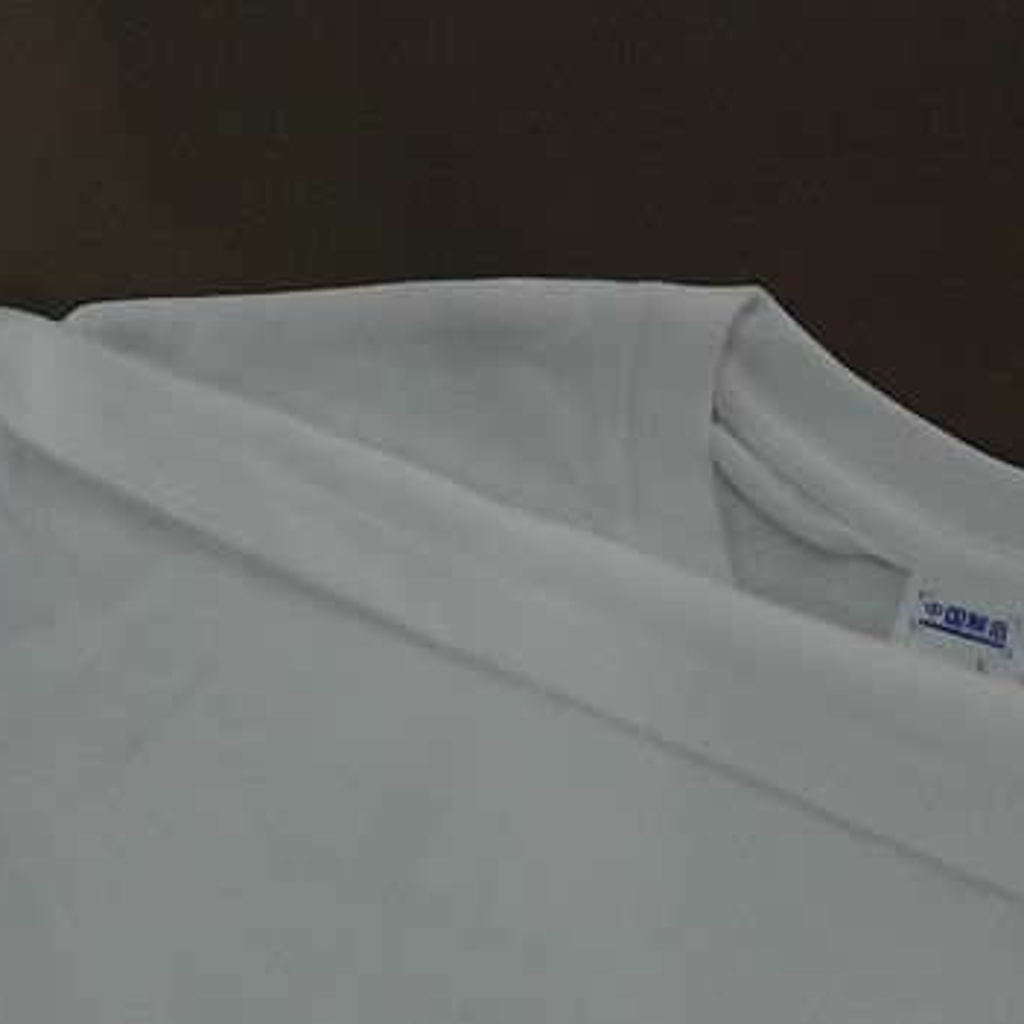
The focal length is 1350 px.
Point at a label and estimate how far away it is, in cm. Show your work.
Location: (961, 622)
Edge pixels: (955, 662), (977, 590)
Size in pixels = √((977 - 955)² + (662 - 590)²) = 75 px
Real size ≈ 1.7 cm
Distance = focal length × real size / size in pixels = 1350 × 1.7 / 75 = 30.6 cm
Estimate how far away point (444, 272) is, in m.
0.335
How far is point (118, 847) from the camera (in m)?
0.363
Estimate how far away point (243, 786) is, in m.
0.352
